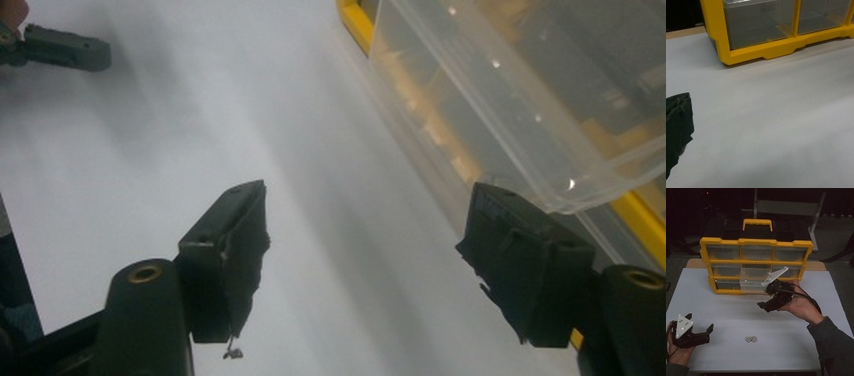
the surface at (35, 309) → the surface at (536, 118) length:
36.3 cm
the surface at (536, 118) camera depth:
20.1 cm
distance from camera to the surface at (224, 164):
29.2 cm
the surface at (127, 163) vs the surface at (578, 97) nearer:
The surface at (578, 97)
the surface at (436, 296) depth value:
26.9 cm
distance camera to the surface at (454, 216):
29.3 cm
